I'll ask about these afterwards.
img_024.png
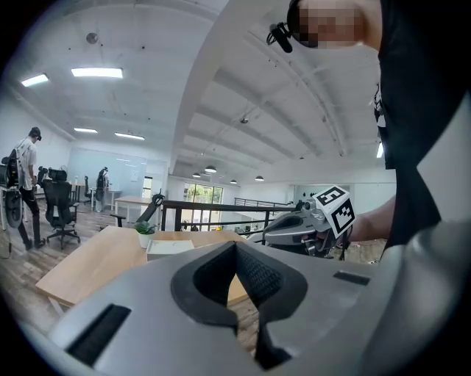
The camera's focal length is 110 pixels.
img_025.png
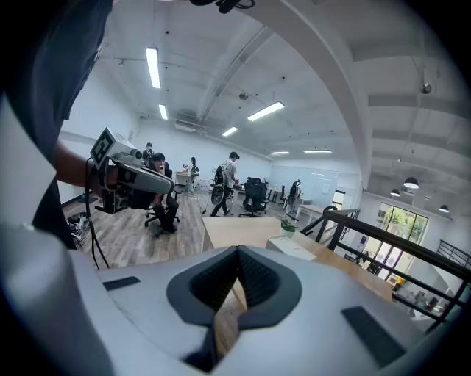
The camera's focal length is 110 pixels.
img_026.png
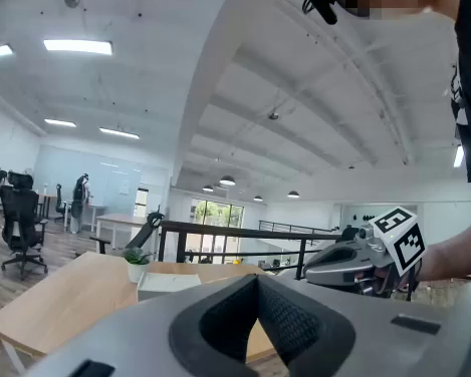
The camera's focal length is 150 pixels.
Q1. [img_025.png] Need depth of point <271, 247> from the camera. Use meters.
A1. 0.57

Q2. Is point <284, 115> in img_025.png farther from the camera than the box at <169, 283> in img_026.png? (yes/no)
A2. yes

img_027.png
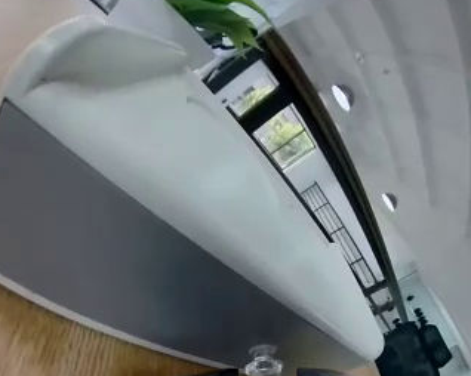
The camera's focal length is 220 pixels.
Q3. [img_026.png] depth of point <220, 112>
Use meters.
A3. 3.97

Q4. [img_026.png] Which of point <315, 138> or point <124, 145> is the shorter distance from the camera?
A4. point <315, 138>

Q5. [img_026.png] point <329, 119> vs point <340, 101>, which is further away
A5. point <329, 119>

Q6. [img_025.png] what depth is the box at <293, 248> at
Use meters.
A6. 0.53

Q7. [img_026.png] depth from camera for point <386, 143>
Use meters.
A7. 3.12

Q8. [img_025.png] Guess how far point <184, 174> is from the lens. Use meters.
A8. 4.84

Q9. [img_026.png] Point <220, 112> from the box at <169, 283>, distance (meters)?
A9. 4.22

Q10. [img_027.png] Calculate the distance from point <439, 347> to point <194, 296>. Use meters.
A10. 2.06

